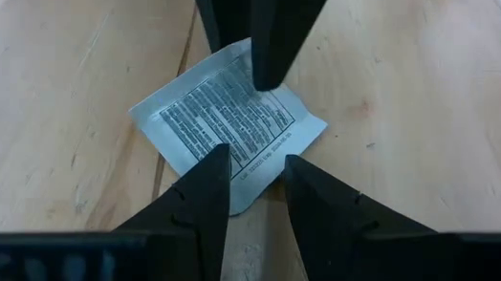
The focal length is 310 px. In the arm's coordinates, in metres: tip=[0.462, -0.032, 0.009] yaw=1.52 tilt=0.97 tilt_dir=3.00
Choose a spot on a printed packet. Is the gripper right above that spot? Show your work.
Printed packet: at (226, 125)
Going straight down, the gripper lands at: (255, 166)
Error right in the picture ≈ -0.011 m
Error up in the picture ≈ 0.009 m
Picture right, in the arm's axes = (cos(yaw), sin(yaw)) = (cos(1.52), sin(1.52)) = (0.051, 0.999)
Picture up, in the arm's axes = (-sin(yaw), cos(yaw)) = (-0.999, 0.051)
Move = error right * picture right + error up * picture up = -0.011 * (0.051, 0.999) + 0.009 * (-0.999, 0.051) = (-0.010, -0.011) m
Target = tip + move = (0.462, -0.032) + (-0.010, -0.011) = (0.452, -0.043) m
Distance to move = sqrt((-0.010)^2 + (-0.011)^2) = 0.015 m
Lined up (within 0.02 m)? 0.015 < 0.02, so yes
